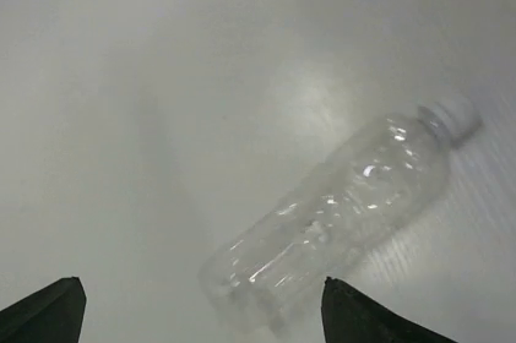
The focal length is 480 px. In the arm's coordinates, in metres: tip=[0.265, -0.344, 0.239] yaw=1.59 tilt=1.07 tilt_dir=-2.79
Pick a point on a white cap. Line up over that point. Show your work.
White cap: at (454, 110)
Going straight down, the gripper lands at: (368, 287)
Error right in the image ~ 0.061 m
Error up in the image ~ 0.118 m
Image right, in the arm's axes = (cos(yaw), sin(yaw)) = (cos(1.59), sin(1.59)) = (-0.019, 1.000)
Image up, in the arm's axes = (-sin(yaw), cos(yaw)) = (-1.000, -0.019)
Move = error right * image right + error up * image up = 0.061 * (-0.019, 1.000) + 0.118 * (-1.000, -0.019) = (-0.119, 0.059) m
New position = tip + move = (0.265, -0.344) + (-0.119, 0.059) = (0.146, -0.285) m
Distance to move = sqrt((-0.119)**2 + 0.059**2) = 0.133 m
Lined up to begin with (within 0.02 m)? 0.133 >= 0.02, so no
